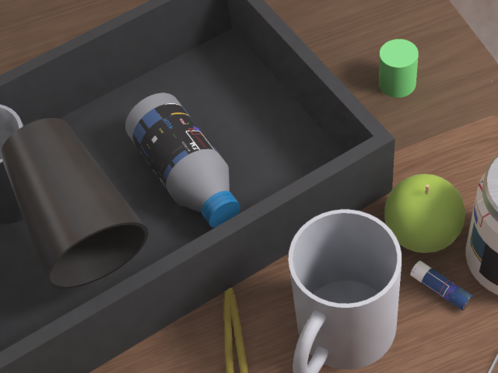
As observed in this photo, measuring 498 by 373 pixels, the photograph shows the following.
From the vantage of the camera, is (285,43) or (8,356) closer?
(8,356)

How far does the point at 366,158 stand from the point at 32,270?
29.6 centimetres

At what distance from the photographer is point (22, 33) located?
2.991ft

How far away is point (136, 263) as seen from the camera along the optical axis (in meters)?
0.738

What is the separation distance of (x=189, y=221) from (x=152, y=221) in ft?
0.108

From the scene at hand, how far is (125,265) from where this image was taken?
73.7cm

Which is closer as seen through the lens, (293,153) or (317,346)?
(317,346)

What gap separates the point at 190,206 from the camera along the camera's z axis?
0.733 metres

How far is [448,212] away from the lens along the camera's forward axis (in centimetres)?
67.6

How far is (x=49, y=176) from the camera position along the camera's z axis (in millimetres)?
644

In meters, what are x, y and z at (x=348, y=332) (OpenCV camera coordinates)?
(0.069, 0.103, 0.614)

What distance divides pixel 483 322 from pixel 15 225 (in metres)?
0.404

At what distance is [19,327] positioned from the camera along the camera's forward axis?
715 millimetres

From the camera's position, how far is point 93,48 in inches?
31.42

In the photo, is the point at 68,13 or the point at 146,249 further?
the point at 68,13

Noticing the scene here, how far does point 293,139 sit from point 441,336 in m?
0.224

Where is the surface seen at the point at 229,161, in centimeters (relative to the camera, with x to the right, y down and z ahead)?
(-1.7, -2.3, 78.7)
